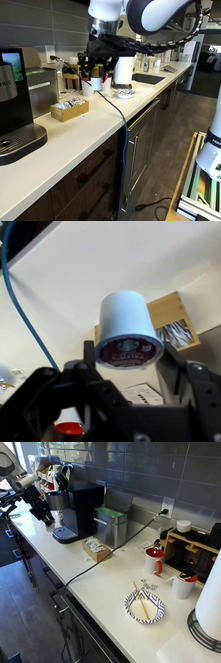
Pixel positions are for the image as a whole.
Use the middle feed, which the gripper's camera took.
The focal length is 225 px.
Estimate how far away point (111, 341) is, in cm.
15.6
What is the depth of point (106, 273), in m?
0.384
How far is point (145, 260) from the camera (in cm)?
36.6
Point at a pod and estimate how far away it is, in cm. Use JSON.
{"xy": [126, 316], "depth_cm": 15.7}
